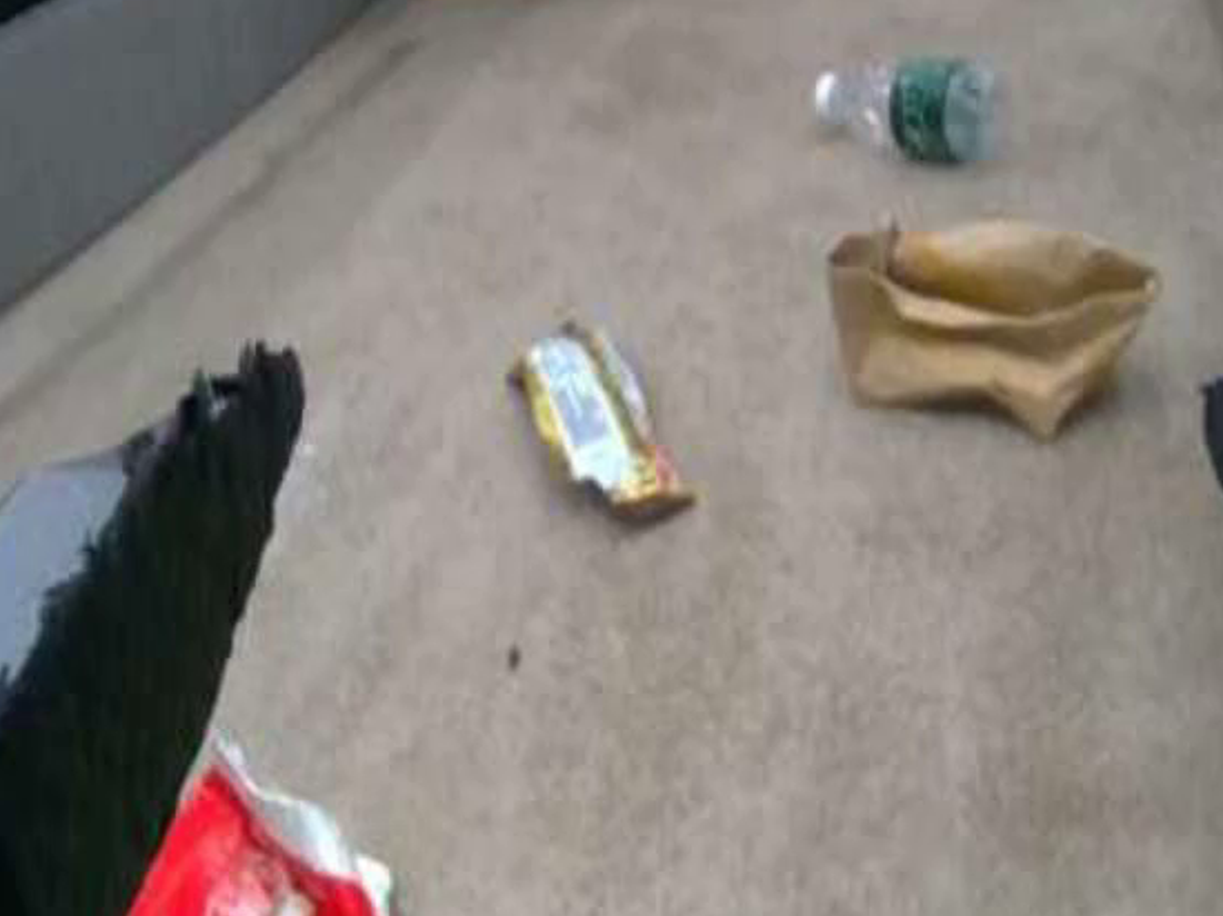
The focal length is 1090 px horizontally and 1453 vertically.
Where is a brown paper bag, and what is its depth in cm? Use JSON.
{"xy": [1015, 316], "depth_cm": 65.3}
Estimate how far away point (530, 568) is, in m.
0.640
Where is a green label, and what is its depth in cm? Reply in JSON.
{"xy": [926, 76], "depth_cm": 87.9}
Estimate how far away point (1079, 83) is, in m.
0.963
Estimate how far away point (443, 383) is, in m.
0.814
